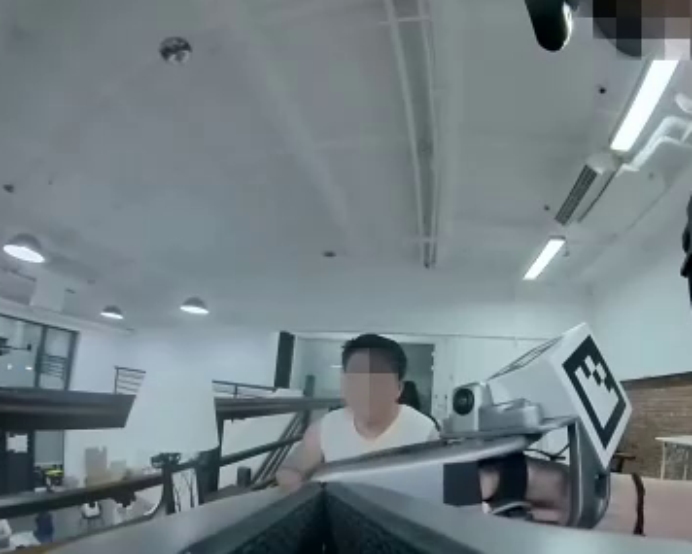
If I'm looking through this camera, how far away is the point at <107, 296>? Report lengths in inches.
210.4
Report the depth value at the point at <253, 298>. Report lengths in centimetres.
562.6
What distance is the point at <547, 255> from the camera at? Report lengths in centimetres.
323.6
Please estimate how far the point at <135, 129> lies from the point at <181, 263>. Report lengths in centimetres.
302.8
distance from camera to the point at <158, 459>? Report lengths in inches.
18.4
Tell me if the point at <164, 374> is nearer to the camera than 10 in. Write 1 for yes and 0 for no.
0
